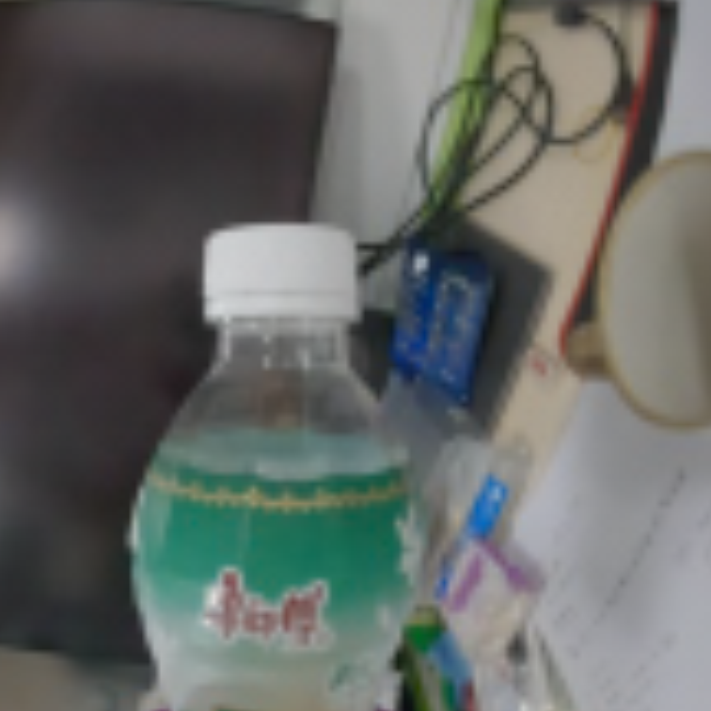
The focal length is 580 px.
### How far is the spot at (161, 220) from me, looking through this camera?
394 mm.

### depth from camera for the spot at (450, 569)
384 mm.

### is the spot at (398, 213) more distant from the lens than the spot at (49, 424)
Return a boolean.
True

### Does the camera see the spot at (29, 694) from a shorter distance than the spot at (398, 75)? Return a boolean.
True

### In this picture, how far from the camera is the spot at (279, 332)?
98 mm.

